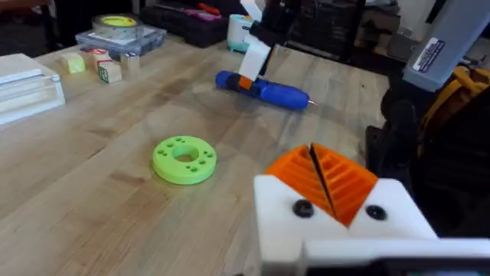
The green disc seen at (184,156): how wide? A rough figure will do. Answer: 85 mm
